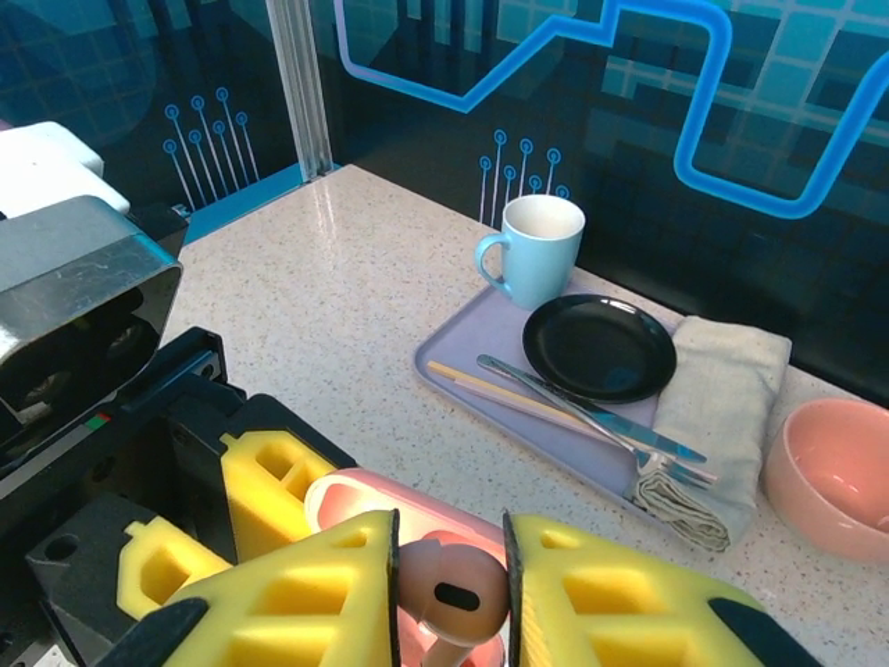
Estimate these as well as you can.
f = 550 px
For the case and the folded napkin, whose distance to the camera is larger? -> The folded napkin is further.
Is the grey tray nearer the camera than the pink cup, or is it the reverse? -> That's the pink cup.
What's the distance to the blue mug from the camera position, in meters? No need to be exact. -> The blue mug sits about 0.53 meters away.
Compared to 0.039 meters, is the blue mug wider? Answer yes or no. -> Yes.
